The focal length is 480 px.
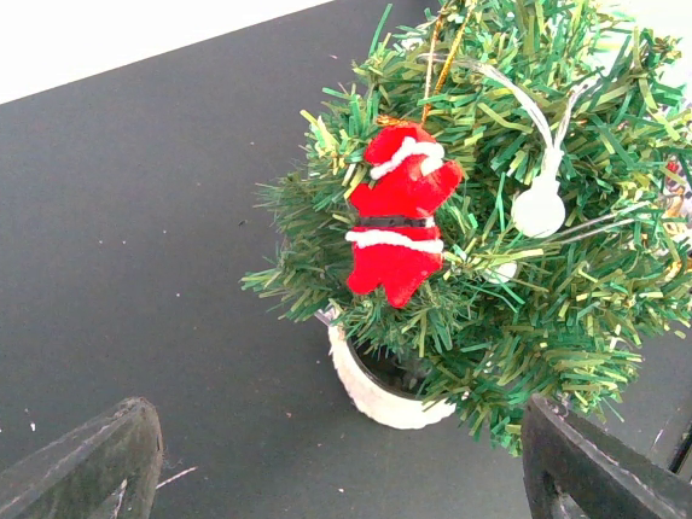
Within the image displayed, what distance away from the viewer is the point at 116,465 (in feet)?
0.249

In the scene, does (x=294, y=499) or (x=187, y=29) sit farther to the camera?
(x=187, y=29)

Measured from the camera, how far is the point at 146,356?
35.9 cm

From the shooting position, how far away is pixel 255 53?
2.141ft

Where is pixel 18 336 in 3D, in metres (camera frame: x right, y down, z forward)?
(-0.252, 0.059, 0.358)

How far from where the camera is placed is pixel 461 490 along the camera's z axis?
32.0cm

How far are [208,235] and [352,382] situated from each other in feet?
0.674

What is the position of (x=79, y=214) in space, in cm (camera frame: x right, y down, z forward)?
(-25.1, -4.3, 44.0)

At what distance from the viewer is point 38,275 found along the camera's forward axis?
1.292 ft

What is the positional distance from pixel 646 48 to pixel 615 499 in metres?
0.129

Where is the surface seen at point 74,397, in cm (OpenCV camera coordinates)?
(-19.4, 9.9, 33.3)

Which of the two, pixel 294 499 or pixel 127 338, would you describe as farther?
pixel 127 338

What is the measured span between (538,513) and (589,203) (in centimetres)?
11.7

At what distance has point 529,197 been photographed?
0.469ft

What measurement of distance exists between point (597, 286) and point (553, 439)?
10.4cm

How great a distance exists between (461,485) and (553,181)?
25.6 centimetres

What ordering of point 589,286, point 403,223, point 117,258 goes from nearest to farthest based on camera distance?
point 403,223
point 589,286
point 117,258

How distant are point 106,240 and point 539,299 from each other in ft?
1.240

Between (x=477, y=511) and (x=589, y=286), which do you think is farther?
(x=477, y=511)

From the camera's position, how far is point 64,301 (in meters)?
0.382

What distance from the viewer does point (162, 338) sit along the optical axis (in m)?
0.370

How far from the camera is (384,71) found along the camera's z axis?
0.580 ft

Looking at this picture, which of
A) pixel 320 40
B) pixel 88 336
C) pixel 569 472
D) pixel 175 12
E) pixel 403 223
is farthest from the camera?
pixel 320 40
